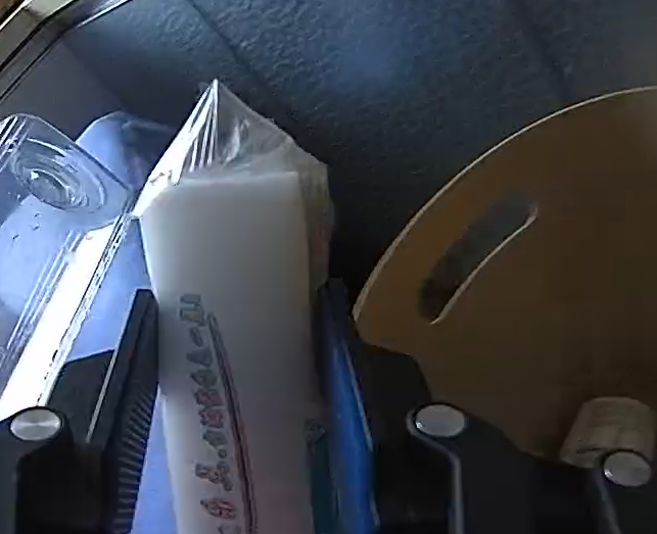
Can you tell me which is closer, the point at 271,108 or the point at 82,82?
the point at 271,108

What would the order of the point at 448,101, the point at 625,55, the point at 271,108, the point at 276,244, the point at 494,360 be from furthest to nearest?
1. the point at 271,108
2. the point at 448,101
3. the point at 625,55
4. the point at 494,360
5. the point at 276,244

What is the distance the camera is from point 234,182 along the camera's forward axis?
0.11 meters

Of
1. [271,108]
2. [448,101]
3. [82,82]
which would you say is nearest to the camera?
[448,101]

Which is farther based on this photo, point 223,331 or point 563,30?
point 563,30

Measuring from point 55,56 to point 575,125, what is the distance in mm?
904

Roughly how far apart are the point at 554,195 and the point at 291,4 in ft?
1.30

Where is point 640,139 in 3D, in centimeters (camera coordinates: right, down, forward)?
(14.4, -5.1, 25.7)

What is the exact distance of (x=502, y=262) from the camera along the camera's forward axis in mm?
311

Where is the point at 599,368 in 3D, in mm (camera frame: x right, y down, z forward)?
(155, 63, 334)

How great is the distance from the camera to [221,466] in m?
0.12

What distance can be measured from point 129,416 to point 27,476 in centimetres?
2.1

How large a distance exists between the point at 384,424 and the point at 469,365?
23.5 centimetres

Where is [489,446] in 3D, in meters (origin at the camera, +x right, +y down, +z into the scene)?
(0.022, 0.024, 0.079)

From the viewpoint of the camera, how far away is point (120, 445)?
0.08 meters

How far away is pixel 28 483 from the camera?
69mm

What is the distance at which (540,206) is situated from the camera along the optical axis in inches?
11.78

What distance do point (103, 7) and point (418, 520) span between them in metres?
0.86

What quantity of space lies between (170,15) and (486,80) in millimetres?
400

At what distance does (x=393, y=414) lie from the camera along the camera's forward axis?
0.291ft

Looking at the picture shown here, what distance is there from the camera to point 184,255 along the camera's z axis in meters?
0.11

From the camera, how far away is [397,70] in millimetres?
595
